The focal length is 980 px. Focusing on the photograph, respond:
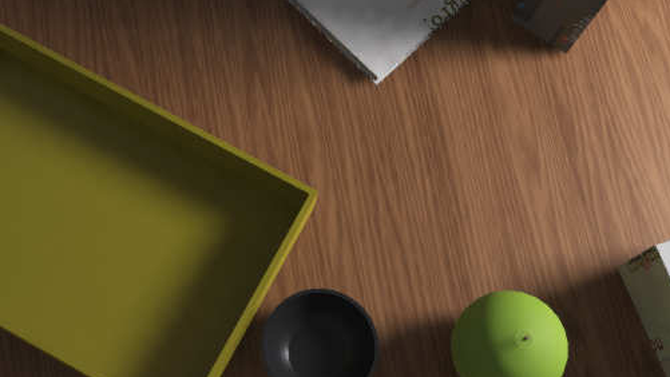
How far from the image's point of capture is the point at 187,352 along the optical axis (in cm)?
71.9

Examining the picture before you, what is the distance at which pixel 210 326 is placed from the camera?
0.726m

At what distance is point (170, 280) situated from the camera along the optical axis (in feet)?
2.407

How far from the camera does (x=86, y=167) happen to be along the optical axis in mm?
753

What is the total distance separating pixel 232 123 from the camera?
78.0cm

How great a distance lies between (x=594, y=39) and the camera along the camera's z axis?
0.837 meters

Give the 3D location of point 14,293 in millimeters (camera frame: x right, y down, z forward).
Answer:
(-240, 78, 718)

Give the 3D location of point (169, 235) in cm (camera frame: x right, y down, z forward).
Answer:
(-12.7, 3.6, 74.4)

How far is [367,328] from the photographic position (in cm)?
71.8

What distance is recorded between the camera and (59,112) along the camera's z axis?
76.4cm

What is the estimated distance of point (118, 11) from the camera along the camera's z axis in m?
0.799
